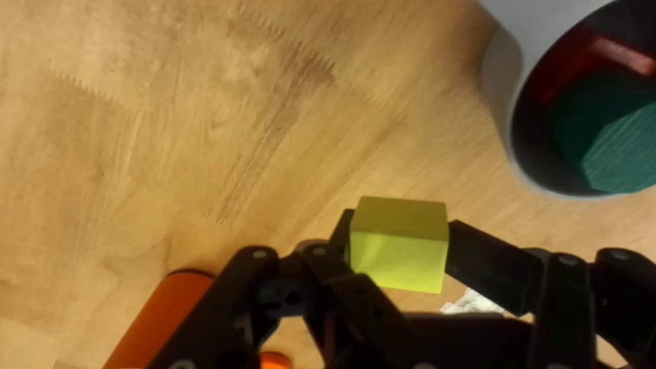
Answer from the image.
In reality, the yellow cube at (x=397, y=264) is 3.5 cm wide.
